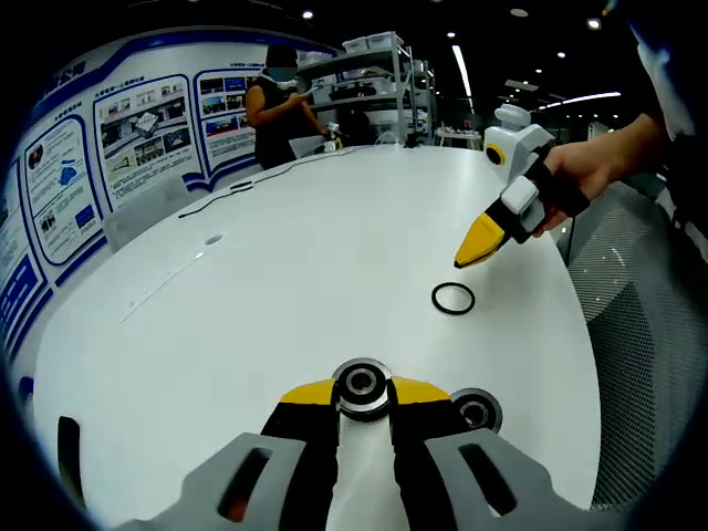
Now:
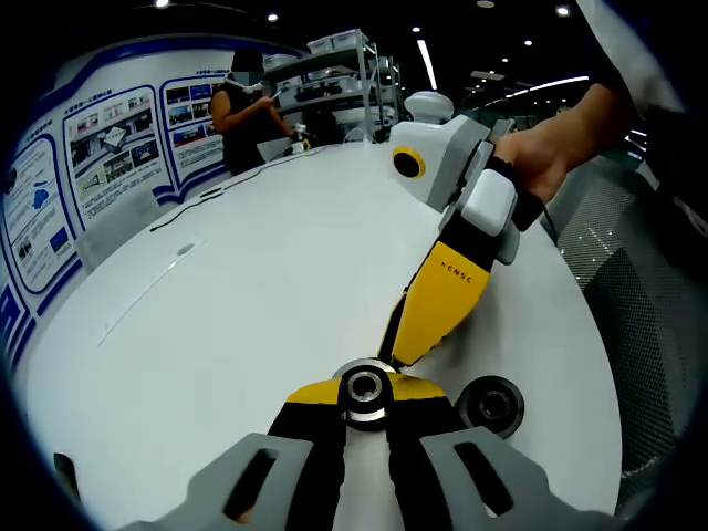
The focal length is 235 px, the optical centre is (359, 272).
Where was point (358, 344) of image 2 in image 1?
[361, 346]
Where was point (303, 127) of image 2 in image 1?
[336, 126]
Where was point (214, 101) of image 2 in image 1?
[248, 95]
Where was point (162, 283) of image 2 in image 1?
[188, 270]
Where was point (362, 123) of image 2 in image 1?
[395, 126]
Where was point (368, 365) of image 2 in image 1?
[367, 364]
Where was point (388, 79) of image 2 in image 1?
[423, 82]
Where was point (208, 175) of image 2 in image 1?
[239, 165]
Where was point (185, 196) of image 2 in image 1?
[215, 184]
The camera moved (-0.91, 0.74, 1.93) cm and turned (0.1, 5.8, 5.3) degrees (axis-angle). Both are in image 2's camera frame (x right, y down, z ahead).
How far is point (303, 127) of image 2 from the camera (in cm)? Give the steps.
In image 1: (336, 126)
Lens distortion: too large to triangulate
Estimated depth ≈ 146.0 cm
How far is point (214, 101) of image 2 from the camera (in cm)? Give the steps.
In image 1: (248, 95)
Lens distortion: too large to triangulate
Estimated depth ≈ 97.6 cm
